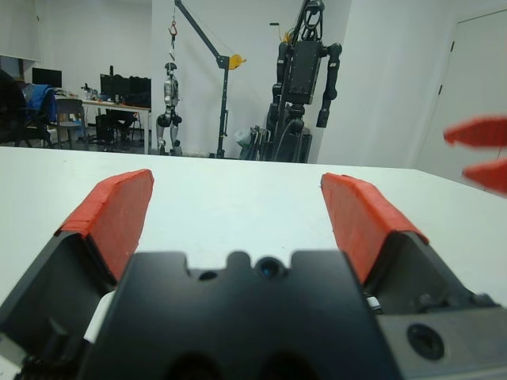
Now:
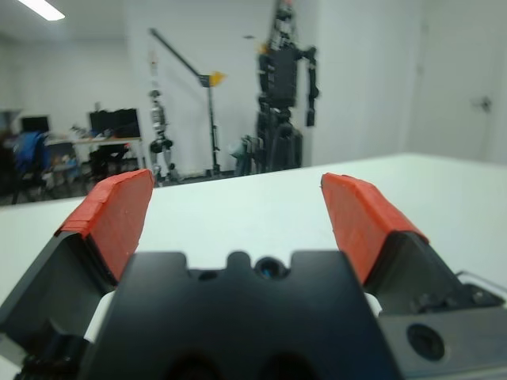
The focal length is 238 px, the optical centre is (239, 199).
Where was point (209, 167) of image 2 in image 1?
[214, 151]
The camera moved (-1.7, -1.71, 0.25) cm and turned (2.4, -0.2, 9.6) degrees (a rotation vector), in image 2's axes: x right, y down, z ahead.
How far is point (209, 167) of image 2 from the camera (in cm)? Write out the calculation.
In image 1: (214, 151)
Lens distortion: small
Corrected for the turn = (214, 151) rotated by (-2.4, 0.2, -9.6) degrees = (208, 166)
Shift in x = 208 - 209 = -1 px, too small to triangulate
Depth by eye: about 286.5 cm
